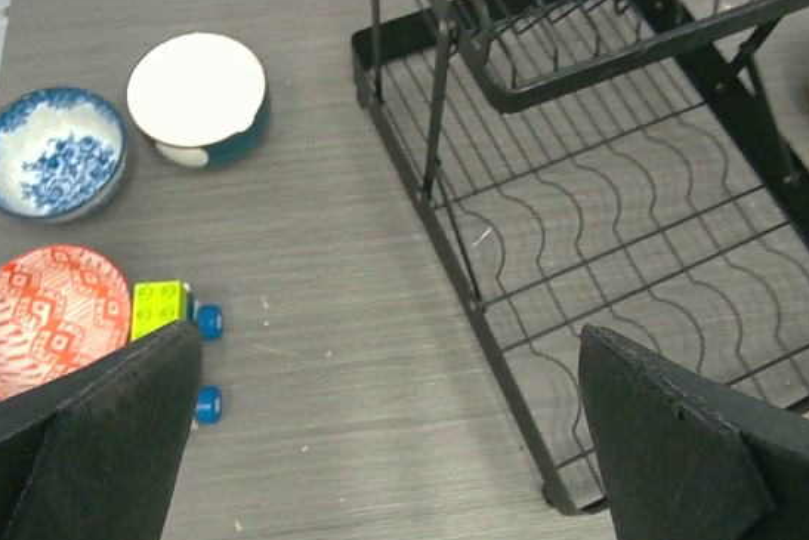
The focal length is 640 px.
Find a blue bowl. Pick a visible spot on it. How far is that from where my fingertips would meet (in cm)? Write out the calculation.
Where the fingertips would meet: at (388, 335), depth ≈ 14.9 cm
Blue bowl: at (52, 150), depth ≈ 54.1 cm
Forward = object depth − fingertip depth = 54.1 − 14.9 = 39.2 cm
Right of the fingertips ≈ -29.3 cm
Down from the fingertips ≈ -11.0 cm
Straight-line distance = √(forward² + right² + down²) = √(39.2² + (-29.3)² + (-11.0)²) = 50.2 cm
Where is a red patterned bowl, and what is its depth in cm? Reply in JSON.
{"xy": [48, 314], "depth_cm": 49.0}
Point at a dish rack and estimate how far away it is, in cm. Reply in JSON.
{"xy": [627, 210], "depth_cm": 52.9}
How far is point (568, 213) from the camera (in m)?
0.527
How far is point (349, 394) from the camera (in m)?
0.486
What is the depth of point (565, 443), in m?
0.473
